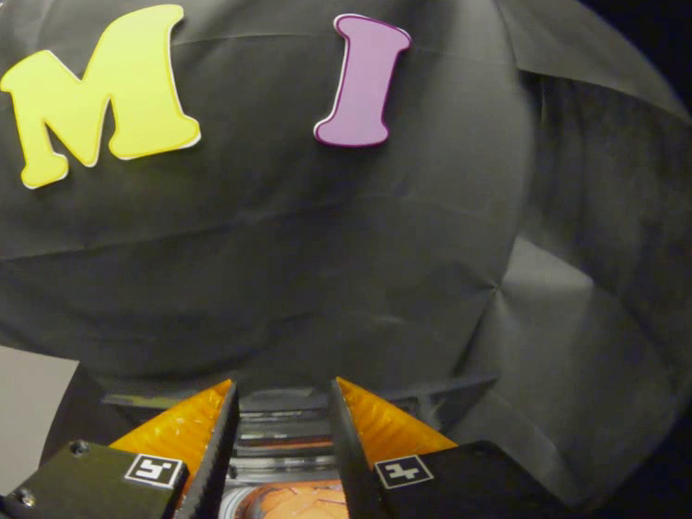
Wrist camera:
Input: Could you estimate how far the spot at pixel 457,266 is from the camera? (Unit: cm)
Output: 60.3 cm
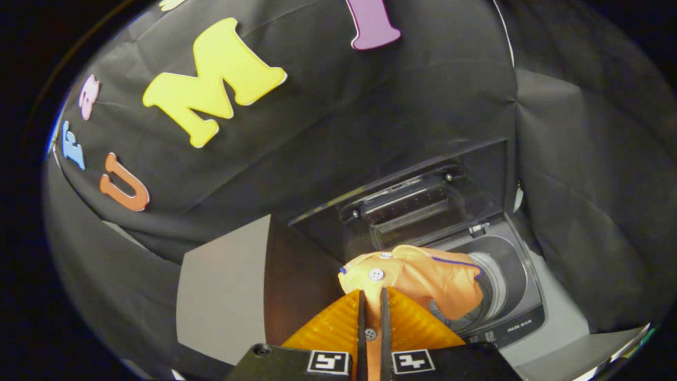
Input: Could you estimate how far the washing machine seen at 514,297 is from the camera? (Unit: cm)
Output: 25.6 cm
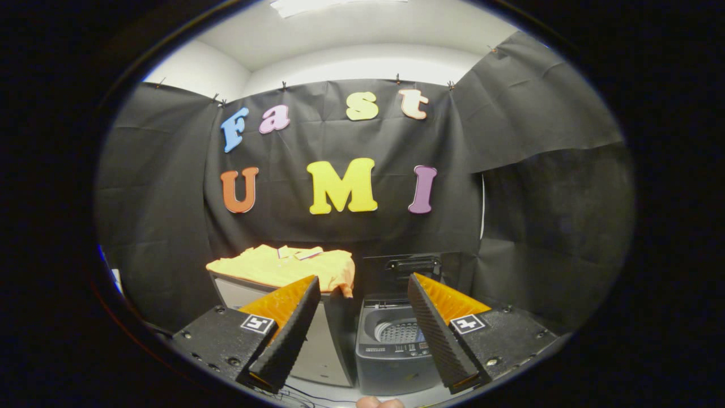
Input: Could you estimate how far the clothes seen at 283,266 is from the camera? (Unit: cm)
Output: 44.9 cm
